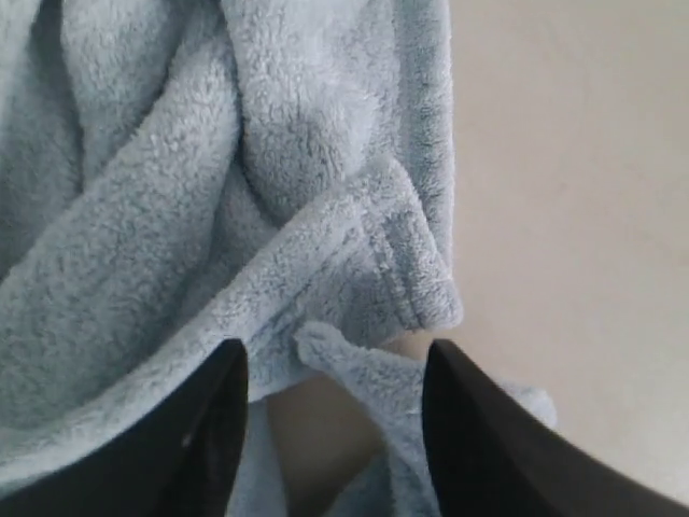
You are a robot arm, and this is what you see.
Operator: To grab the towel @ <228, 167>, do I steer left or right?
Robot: Left
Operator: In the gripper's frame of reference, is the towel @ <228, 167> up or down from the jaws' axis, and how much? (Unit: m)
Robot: 0.029 metres up
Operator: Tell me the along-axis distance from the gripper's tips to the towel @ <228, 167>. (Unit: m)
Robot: 0.083 metres
